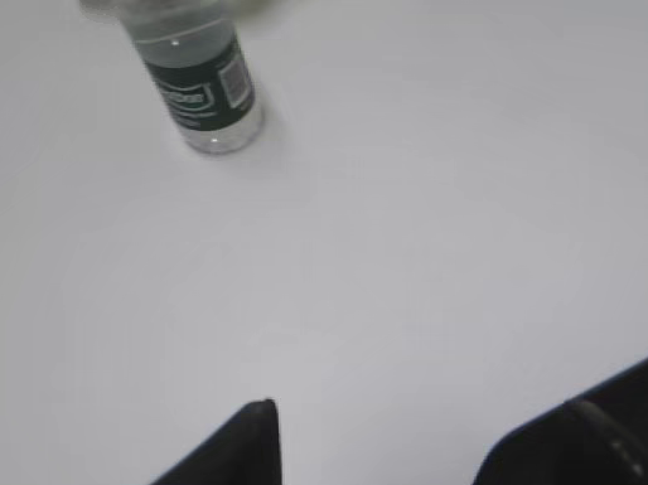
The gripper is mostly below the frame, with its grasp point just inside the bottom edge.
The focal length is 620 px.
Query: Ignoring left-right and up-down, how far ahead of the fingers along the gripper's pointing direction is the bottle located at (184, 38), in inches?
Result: 10.6
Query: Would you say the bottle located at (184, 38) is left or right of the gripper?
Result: left
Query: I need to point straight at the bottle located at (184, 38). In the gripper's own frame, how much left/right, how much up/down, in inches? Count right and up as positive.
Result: (-4.9, 3.0)
